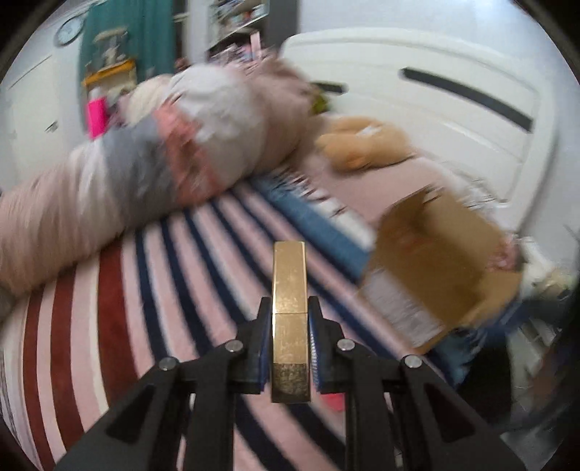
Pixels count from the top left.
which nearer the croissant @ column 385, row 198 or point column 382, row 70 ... No croissant in this image
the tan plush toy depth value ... 510 millimeters
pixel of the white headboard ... column 435, row 90
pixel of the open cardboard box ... column 435, row 268
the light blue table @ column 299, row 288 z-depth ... No light blue table visible
